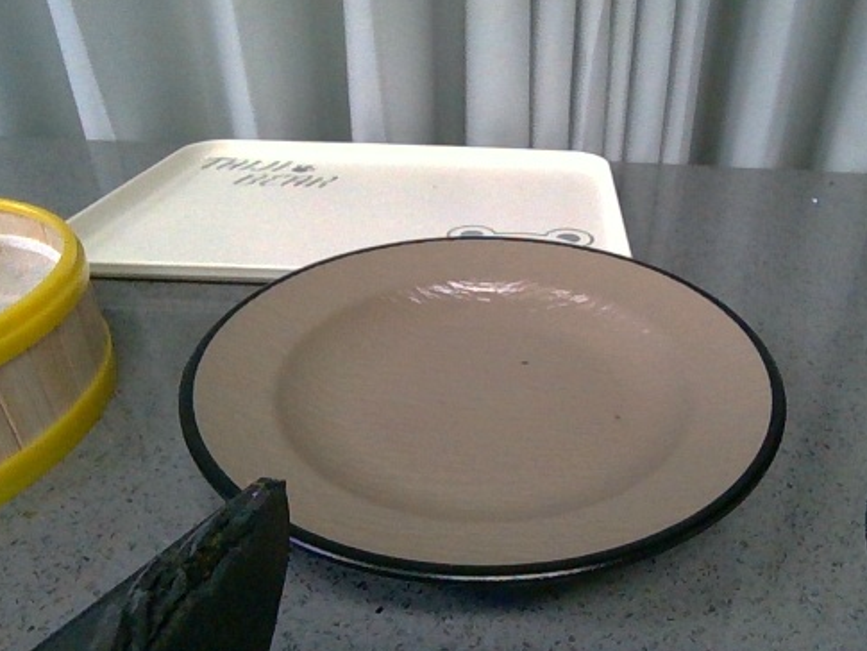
To reach the plate located at column 481, row 408, the hand has to go left.
The forward offset of the plate located at column 481, row 408 from the gripper's fingertips along the tool axis is 170 mm.
